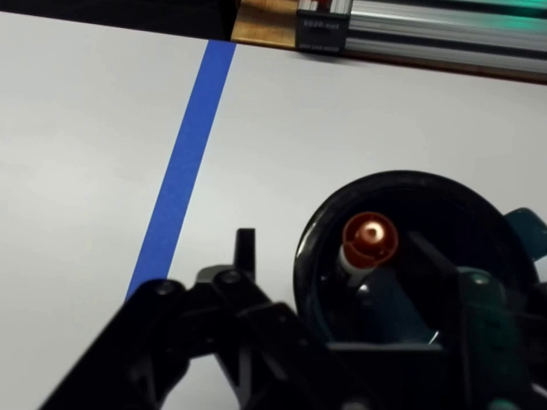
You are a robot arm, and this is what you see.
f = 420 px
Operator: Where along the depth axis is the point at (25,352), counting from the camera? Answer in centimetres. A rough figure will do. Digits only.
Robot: 26
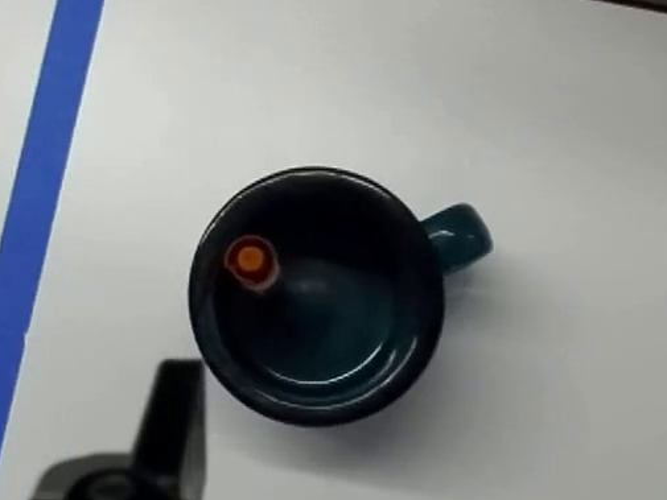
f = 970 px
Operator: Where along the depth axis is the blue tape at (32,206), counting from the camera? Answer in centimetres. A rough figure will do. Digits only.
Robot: 48
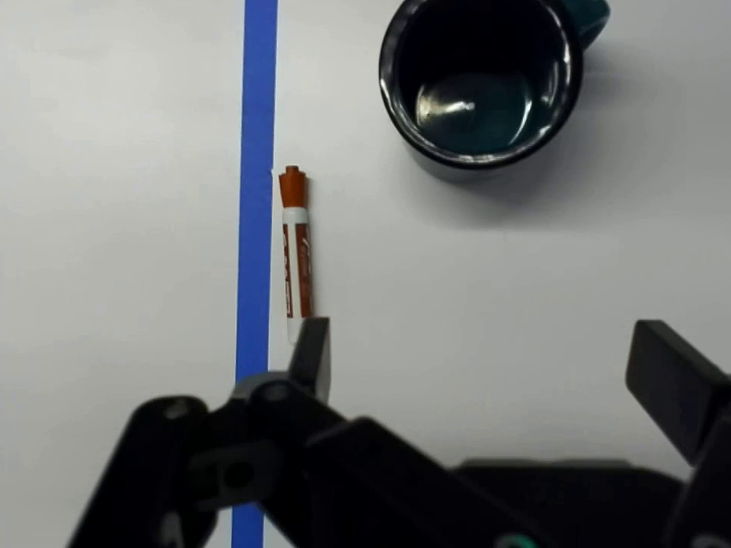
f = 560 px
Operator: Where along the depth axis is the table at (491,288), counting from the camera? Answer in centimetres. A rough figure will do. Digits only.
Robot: 37
